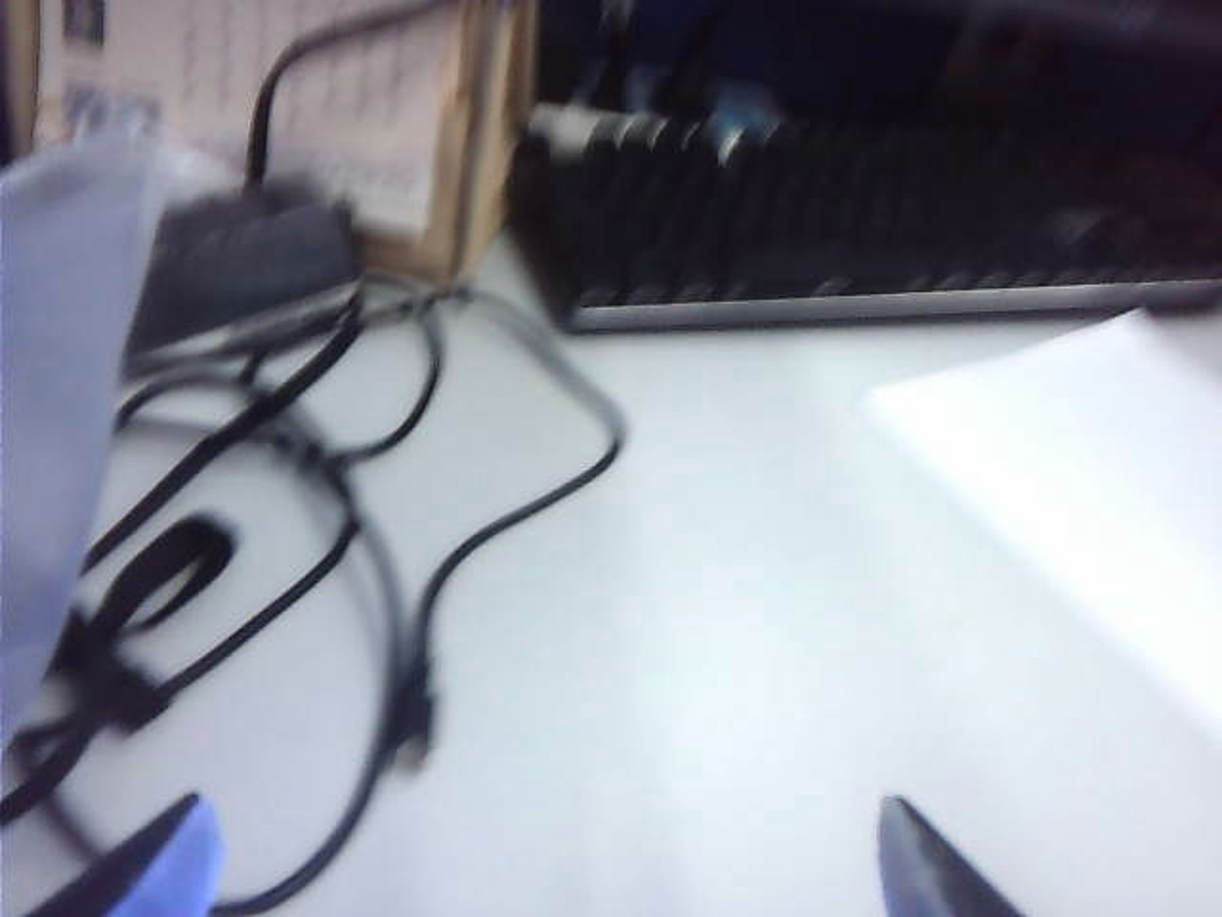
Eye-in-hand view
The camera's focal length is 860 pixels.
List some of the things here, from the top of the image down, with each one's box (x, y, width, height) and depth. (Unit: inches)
white paper sheet: [36, 0, 424, 235]; 13.9 in
brown cardboard box: [6, 0, 531, 283]; 14.2 in
black cable: [246, 0, 205, 187]; 13.8 in
black keyboard: [512, 117, 710, 214]; 15.9 in
black power adapter: [128, 183, 233, 176]; 12.7 in
black cable: [391, 290, 235, 467]; 9.6 in
black cable: [336, 308, 109, 156]; 14.8 in
white paper sheet: [871, 313, 351, 426]; 15.6 in
black cable: [0, 376, 359, 449]; 8.5 in
black cable: [10, 714, 93, 148]; 8.2 in

